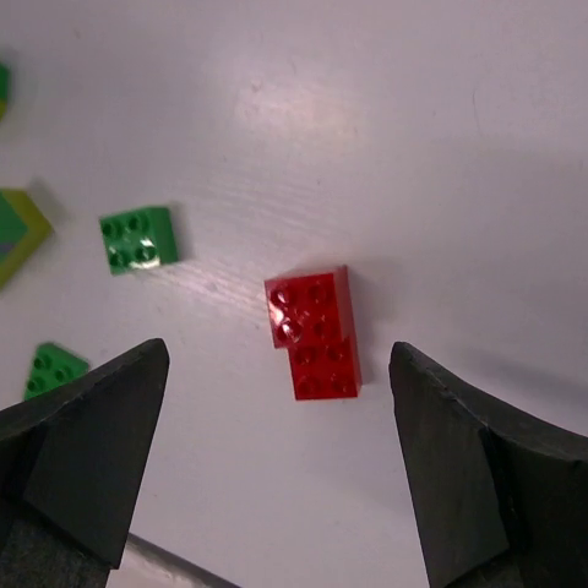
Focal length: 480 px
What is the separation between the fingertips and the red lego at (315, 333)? 6.3 centimeters.
